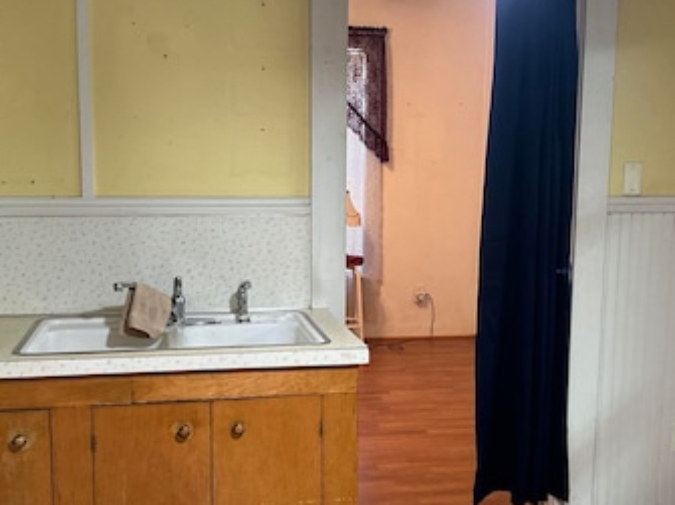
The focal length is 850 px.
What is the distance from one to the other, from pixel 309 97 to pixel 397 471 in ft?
5.90

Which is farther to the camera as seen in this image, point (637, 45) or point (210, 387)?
point (637, 45)

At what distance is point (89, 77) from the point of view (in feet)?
8.80

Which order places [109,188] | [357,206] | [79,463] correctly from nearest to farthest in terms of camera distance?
[79,463] < [109,188] < [357,206]

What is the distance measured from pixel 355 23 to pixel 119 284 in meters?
3.93

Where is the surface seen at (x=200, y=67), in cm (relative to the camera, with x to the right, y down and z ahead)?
(-44, -59, 275)

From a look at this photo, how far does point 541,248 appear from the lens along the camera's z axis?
3.09 meters

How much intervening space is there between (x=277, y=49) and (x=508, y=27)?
33.6 inches

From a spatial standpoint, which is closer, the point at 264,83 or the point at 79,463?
the point at 79,463

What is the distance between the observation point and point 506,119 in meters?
3.07

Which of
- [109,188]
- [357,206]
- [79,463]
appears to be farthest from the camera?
[357,206]

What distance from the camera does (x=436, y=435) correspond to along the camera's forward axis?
4.26m

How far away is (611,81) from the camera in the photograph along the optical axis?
119 inches

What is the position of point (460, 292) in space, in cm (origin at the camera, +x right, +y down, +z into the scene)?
(93, 31, 647)

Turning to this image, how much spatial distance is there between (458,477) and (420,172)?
3.03 metres

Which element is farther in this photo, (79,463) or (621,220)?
(621,220)

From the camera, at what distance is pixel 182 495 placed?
2265mm

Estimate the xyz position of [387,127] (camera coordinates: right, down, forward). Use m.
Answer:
(0.36, -0.90, 6.19)

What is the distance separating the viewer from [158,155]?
2754 millimetres

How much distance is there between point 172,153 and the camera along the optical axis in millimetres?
2764

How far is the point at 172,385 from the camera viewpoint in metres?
2.24

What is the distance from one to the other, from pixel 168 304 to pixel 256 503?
0.65 meters

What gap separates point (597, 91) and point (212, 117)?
1349mm
